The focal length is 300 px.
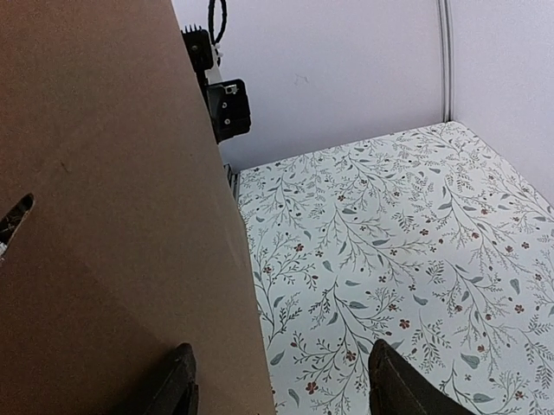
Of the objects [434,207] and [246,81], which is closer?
[434,207]

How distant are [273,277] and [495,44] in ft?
2.395

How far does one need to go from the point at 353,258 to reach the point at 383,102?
20.60 inches

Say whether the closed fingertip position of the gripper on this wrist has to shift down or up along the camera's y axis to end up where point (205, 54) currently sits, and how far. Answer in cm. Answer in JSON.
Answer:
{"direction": "up", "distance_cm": 22.2}

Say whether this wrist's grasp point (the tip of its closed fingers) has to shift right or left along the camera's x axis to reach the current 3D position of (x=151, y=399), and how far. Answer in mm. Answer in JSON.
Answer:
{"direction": "left", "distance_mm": 33}

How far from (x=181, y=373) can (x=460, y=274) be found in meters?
0.493

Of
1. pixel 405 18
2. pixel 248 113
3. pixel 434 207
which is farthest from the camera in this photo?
pixel 405 18

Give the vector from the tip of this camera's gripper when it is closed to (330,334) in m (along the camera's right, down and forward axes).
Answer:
(0.079, 0.147, 0.332)

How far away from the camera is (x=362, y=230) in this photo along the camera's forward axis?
570 mm

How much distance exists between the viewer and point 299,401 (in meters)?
0.353

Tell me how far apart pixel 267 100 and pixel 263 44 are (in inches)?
6.28

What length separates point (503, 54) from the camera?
0.477 m

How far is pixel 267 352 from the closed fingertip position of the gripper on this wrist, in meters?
0.380

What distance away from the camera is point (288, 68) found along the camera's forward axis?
0.731 m

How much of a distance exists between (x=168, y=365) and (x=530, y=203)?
709 millimetres

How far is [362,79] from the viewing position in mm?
760

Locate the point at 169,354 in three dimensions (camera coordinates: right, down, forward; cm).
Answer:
(-3.6, 4.9, 8.5)

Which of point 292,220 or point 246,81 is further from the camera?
point 246,81

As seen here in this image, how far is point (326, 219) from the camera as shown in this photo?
623mm

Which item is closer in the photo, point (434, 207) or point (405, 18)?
point (434, 207)

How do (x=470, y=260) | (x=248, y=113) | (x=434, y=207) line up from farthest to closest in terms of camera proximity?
(x=434, y=207), (x=470, y=260), (x=248, y=113)

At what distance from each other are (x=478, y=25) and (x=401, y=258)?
60.9 centimetres

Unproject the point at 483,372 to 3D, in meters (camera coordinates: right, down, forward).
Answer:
(0.288, 0.234, 0.299)

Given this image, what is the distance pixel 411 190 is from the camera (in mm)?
616

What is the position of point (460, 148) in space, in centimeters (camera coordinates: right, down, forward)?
(49.2, -15.5, 68.3)

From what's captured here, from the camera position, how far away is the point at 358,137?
2.872 feet

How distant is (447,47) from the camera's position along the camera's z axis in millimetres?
677
